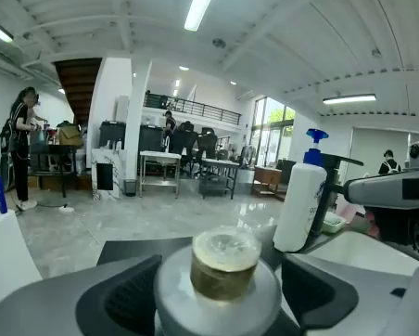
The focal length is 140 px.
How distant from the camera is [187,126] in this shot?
10.232ft

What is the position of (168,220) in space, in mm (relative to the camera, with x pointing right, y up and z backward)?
(-635, -773, -1994)

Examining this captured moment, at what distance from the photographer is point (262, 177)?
11.372 feet

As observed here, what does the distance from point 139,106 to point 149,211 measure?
2.012m

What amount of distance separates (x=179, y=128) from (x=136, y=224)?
2.126 metres

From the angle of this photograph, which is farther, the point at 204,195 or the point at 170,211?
the point at 204,195

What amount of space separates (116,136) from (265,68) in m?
3.562

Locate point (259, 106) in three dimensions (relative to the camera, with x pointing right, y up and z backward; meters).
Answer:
(2.614, 3.377, -7.179)

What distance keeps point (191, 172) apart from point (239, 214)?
5.717 feet

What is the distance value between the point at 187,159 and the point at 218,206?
1305 millimetres

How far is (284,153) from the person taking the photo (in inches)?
231.73

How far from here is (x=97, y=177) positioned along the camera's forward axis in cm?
215.1

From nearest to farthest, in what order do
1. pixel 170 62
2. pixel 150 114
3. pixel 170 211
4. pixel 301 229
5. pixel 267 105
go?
pixel 301 229 < pixel 170 211 < pixel 170 62 < pixel 267 105 < pixel 150 114

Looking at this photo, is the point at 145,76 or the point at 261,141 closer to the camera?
the point at 145,76

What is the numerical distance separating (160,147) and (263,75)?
9.963 ft

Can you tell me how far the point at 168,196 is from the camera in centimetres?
293.4

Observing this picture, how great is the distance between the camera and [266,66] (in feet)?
8.858

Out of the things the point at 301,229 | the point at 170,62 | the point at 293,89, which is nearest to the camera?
the point at 301,229

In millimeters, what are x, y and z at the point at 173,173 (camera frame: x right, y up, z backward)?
(-896, -141, -3508)

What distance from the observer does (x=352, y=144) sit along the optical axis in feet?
10.751

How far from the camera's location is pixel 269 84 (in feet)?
11.084

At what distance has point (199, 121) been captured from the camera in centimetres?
844.3
